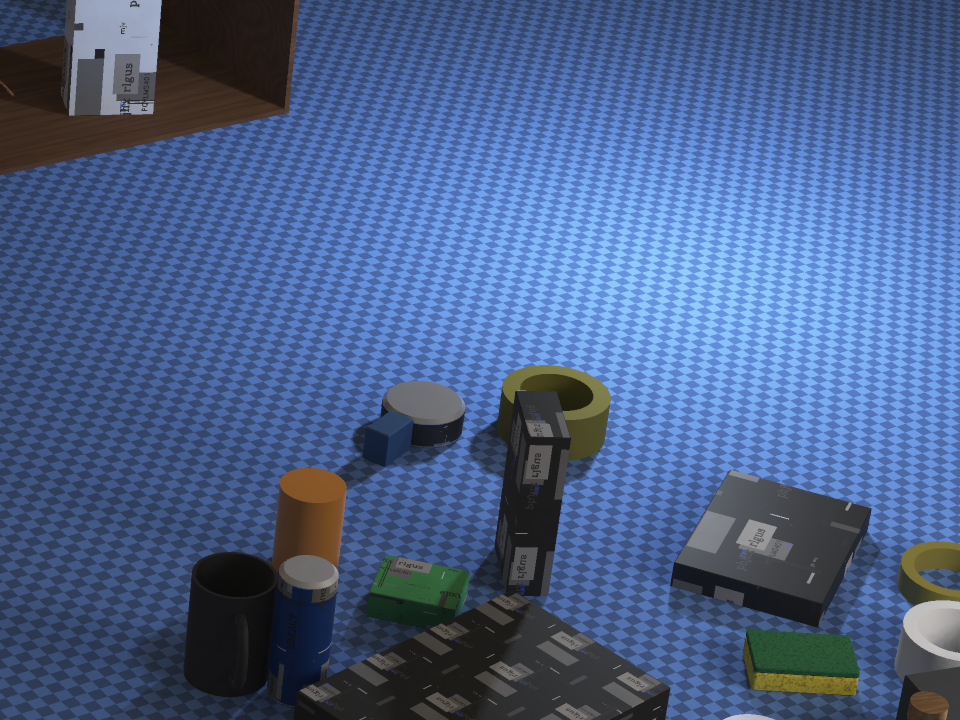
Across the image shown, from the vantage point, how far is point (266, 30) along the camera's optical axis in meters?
4.25

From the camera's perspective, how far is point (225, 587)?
3224 mm

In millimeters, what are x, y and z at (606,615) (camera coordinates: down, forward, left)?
(242, 3382, -120)

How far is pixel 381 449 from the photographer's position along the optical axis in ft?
11.70

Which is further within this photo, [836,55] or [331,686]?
[836,55]

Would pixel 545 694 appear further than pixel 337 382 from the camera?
No

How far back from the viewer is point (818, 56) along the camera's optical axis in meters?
4.59

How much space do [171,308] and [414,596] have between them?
2.047 feet

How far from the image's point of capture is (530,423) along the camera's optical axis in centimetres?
332.9

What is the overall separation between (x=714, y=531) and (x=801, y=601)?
132mm

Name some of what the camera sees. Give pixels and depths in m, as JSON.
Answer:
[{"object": "mug", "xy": [230, 624], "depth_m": 3.156}, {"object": "box", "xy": [532, 492], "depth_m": 3.338}]

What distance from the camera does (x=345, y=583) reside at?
3.38 metres

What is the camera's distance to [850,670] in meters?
3.30

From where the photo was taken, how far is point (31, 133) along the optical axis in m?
4.13

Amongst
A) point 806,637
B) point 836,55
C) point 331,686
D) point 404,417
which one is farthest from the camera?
point 836,55

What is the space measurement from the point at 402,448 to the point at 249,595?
0.41m

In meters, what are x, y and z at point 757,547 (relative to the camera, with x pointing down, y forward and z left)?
(0.182, 3.468, -0.270)

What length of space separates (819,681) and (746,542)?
8.66 inches
